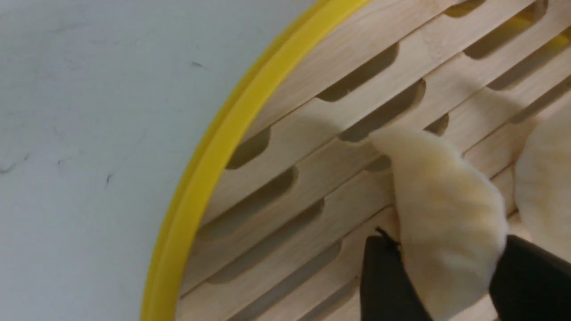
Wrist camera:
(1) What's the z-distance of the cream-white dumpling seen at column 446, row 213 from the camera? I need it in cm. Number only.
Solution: 11.6
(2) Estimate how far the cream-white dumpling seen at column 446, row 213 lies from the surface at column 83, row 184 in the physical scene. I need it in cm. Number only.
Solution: 12.4
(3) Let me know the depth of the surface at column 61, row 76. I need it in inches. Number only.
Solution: 5.7
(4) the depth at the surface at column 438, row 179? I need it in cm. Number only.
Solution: 11.9
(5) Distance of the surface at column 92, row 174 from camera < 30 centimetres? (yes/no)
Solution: yes
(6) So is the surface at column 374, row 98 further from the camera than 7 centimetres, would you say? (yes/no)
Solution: yes
